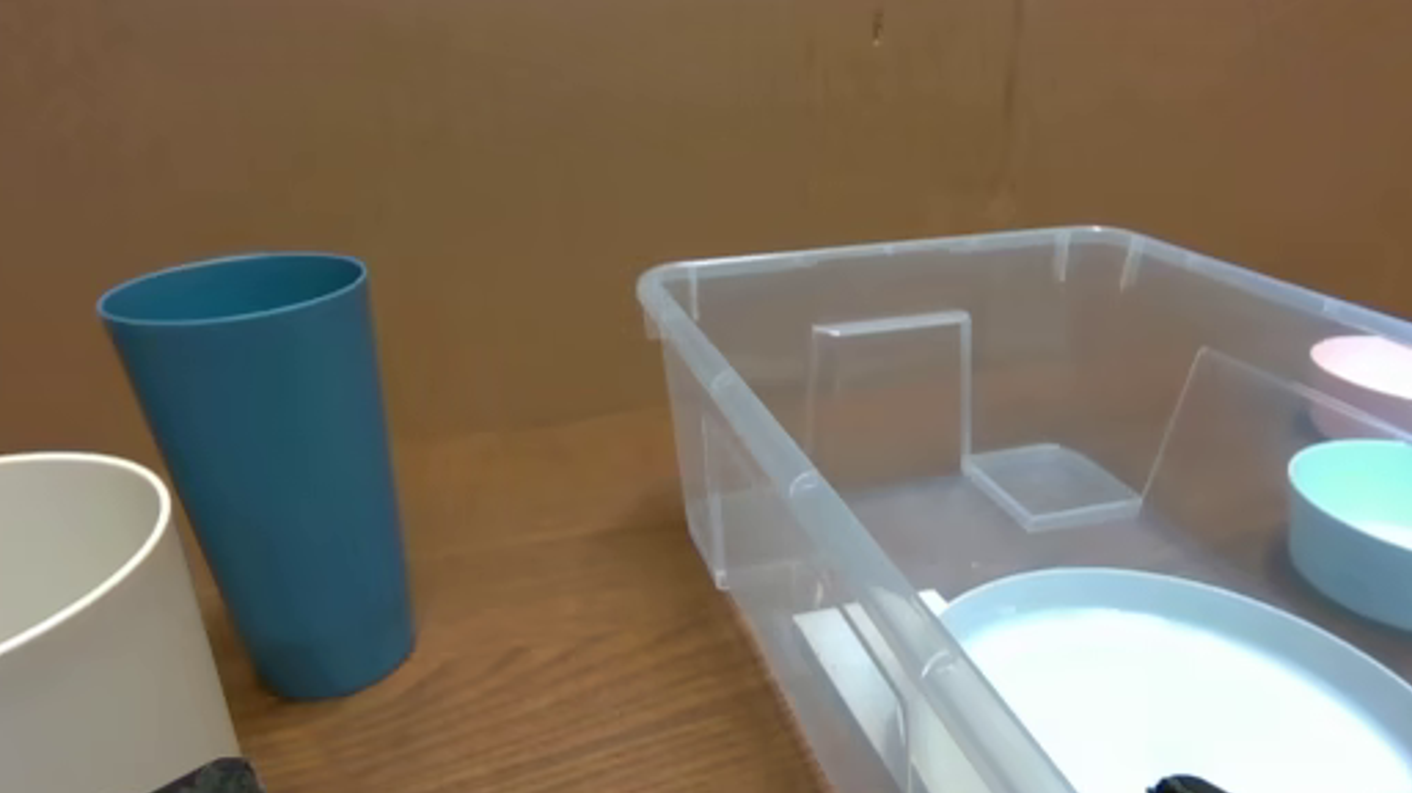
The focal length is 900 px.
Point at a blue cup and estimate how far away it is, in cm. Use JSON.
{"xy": [240, 331], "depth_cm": 29.0}
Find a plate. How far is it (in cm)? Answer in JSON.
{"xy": [1162, 678], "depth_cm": 34.0}
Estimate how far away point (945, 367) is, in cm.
49.2
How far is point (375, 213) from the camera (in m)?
0.538
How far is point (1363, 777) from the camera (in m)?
0.294
